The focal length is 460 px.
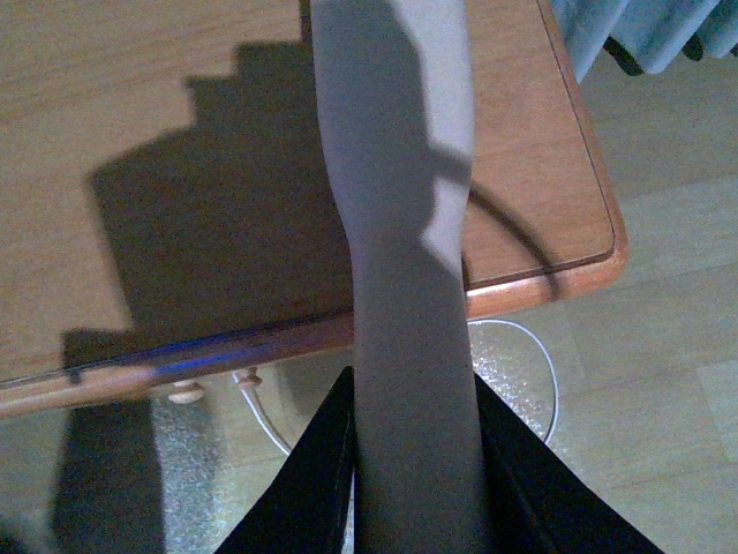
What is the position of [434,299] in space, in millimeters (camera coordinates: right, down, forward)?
(12, 3, 85)

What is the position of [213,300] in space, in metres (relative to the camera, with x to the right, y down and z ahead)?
(-0.051, 0.006, 0.150)

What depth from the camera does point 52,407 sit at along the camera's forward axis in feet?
0.499

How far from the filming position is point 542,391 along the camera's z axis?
1.990ft

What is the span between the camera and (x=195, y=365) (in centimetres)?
14.7

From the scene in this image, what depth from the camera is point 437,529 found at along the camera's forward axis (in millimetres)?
71

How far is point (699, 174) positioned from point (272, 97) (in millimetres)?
712

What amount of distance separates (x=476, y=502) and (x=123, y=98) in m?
0.174

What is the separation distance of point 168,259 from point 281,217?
4.0cm

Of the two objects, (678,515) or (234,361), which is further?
(678,515)

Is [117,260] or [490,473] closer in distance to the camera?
[490,473]

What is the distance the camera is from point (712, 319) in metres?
0.612

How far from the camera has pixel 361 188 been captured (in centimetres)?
9.4

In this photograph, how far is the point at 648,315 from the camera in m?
0.618

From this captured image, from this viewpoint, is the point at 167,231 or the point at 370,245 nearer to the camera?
the point at 370,245

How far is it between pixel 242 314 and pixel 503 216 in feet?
0.293

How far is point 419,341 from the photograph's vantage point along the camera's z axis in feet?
0.265

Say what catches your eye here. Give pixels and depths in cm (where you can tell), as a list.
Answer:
- white cable (556,392)
- brush (392,172): 9.2 cm
